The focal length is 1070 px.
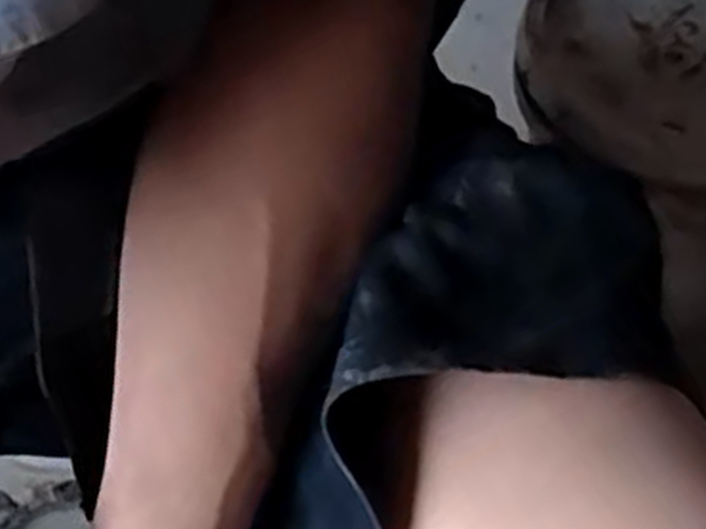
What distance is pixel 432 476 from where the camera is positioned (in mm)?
335

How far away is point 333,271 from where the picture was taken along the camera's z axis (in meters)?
0.352

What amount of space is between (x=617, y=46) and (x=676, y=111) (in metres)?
0.062

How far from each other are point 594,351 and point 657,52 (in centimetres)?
29.2

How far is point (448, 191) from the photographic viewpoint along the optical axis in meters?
0.363

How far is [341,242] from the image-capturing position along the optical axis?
13.79 inches

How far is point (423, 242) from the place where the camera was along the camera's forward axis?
13.79 inches

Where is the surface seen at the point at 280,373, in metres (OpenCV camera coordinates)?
(-0.022, 0.035, 0.353)

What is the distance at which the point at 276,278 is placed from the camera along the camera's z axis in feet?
1.122

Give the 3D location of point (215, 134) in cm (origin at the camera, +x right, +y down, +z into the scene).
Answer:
(-4.0, -4.0, 34.2)

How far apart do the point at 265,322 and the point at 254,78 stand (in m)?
0.075

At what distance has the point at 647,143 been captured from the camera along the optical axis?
527 millimetres

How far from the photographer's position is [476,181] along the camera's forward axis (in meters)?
0.362

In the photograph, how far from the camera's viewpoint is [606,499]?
0.307 metres

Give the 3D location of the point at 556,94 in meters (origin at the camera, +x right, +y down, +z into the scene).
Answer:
(0.109, -0.090, 0.557)
